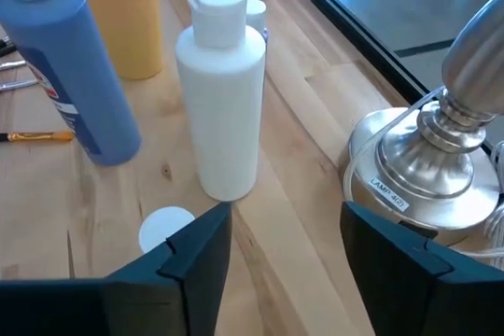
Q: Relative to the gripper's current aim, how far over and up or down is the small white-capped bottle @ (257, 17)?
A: left: 1 inch, then up: 3 inches
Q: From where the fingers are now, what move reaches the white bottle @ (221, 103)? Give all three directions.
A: left: 1 inch, then up: 1 inch, then forward: 3 inches
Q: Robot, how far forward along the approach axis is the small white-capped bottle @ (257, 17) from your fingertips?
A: 7 inches
